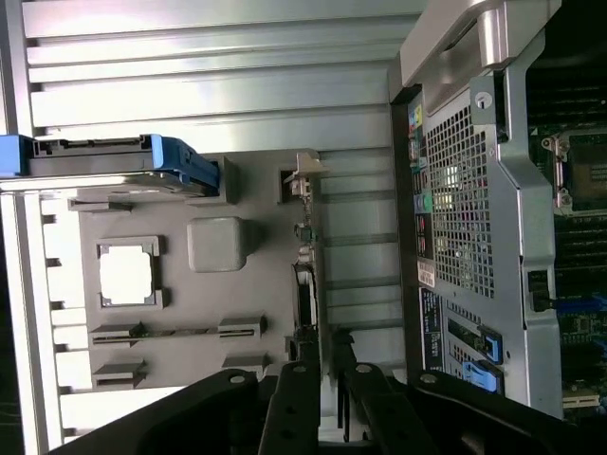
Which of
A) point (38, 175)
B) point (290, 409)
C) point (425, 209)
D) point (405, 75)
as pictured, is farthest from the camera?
point (425, 209)

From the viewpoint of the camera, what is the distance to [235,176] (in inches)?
13.03

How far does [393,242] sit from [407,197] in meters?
0.044

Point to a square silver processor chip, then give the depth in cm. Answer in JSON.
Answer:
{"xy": [126, 272], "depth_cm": 32.0}

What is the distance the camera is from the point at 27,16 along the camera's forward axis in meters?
0.341

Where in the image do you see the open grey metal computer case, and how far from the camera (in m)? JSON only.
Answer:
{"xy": [465, 191], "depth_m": 0.229}

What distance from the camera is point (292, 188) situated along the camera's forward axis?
0.304 meters

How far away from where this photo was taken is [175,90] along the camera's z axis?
1.116ft

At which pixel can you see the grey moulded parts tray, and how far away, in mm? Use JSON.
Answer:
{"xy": [256, 293], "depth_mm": 338}

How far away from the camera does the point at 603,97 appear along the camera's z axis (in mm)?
322

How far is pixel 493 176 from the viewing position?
0.194 meters

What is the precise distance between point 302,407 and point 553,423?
55 millimetres

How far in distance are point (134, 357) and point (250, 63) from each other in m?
0.289

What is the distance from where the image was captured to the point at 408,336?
0.331 meters

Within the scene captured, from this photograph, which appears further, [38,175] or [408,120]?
[408,120]

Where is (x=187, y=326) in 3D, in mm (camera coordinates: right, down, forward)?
(-104, 86, 337)

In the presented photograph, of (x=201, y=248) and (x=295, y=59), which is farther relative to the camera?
(x=295, y=59)

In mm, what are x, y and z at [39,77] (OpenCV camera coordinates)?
(-244, -144, 342)

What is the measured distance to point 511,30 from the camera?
175 mm

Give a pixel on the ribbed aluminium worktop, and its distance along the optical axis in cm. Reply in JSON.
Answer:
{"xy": [190, 76], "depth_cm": 34.0}

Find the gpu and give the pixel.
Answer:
(308, 264)
